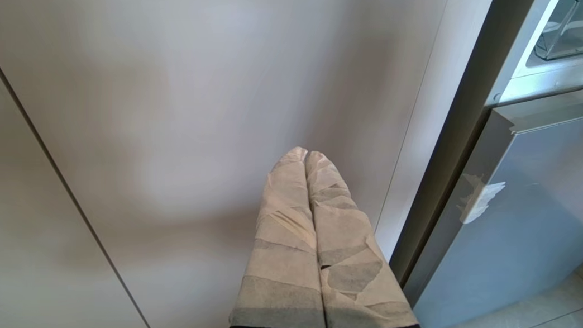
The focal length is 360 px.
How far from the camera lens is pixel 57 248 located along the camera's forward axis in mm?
448

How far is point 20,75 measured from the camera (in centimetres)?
30.5

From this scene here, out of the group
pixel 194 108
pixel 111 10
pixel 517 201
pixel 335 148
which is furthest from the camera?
pixel 517 201

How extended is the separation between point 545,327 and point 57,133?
1.38 metres

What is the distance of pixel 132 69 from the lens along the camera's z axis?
339 millimetres

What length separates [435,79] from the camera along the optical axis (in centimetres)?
49.7

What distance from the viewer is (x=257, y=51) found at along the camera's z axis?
376 mm

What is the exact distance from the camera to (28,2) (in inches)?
10.87

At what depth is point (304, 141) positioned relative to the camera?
1.595 ft

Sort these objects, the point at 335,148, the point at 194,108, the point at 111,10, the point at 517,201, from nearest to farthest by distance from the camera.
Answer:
the point at 111,10 < the point at 194,108 < the point at 335,148 < the point at 517,201

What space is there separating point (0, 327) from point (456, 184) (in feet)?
2.51

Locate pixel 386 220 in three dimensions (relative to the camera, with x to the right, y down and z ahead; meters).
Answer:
(0.181, 0.109, 0.706)

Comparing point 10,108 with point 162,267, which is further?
point 162,267

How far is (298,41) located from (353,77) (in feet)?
0.31

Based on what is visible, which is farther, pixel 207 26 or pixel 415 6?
pixel 415 6

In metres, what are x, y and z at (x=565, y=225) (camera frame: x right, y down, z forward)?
(0.597, 0.135, 0.816)

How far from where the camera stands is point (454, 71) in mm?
502

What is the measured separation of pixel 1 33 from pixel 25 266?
0.31 metres

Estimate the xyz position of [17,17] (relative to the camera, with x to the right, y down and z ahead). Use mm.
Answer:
(-215, -115, 279)

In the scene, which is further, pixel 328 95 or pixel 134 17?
pixel 328 95

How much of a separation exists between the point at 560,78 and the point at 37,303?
2.763ft

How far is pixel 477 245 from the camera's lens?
0.71 metres

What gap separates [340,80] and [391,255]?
56.2cm
